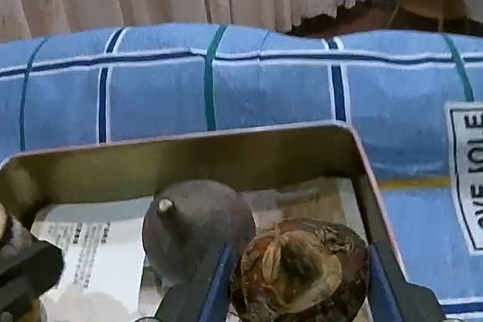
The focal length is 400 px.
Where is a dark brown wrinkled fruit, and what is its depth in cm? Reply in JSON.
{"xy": [300, 277], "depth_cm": 10.0}
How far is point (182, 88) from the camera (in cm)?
23.1
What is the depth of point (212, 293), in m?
0.09
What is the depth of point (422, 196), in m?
0.21
